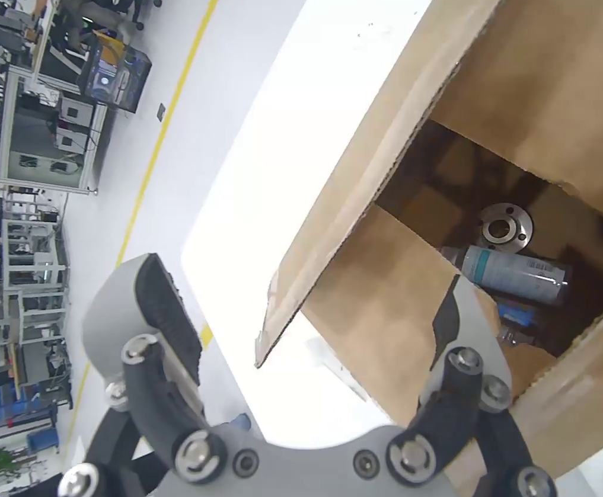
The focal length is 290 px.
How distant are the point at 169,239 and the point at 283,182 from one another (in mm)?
1825

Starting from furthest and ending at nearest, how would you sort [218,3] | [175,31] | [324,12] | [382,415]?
[175,31] > [218,3] > [324,12] > [382,415]

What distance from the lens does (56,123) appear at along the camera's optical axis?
8.803 feet

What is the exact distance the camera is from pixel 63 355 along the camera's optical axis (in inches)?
167.90

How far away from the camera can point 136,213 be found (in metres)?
2.477

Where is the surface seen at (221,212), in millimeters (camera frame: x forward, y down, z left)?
(629, -79, 175)

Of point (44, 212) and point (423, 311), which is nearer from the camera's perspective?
point (423, 311)

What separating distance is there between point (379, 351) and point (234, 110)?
1706mm

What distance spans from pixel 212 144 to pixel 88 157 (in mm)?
2088

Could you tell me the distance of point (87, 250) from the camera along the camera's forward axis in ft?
11.329

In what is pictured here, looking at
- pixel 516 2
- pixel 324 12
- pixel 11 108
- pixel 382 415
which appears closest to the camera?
pixel 516 2

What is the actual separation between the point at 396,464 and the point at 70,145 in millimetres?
3764

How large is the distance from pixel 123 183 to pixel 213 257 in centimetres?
260.2

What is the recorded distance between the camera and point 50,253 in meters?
4.111

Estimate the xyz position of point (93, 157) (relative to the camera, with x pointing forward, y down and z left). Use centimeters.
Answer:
(297.5, -95.2, 217.6)

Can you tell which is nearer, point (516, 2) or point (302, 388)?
point (516, 2)

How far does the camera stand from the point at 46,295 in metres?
4.050

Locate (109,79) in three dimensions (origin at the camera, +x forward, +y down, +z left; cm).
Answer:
(233.3, -139.2, 157.8)

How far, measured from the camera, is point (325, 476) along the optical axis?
5.2 centimetres

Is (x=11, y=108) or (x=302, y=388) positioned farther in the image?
(x=11, y=108)

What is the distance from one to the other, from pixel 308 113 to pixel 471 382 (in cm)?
47.9

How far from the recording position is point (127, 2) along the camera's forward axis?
247.4cm

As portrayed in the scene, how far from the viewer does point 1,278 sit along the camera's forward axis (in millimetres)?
3853
